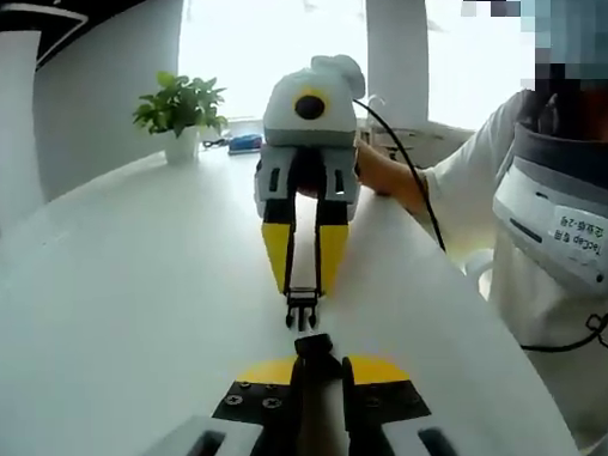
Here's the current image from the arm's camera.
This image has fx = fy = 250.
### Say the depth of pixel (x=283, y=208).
Roughly 19.2 centimeters from the viewpoint.

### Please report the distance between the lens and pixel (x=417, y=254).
Looks like 23.6 centimeters.

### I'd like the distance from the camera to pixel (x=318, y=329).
Somewhere near 15.7 centimeters.

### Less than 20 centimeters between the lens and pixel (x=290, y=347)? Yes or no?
Yes

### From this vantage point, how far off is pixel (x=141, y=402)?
About 9.7 centimeters.

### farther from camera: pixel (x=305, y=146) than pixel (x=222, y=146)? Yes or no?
No

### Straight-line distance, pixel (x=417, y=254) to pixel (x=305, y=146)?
Roughly 15.0 centimeters.

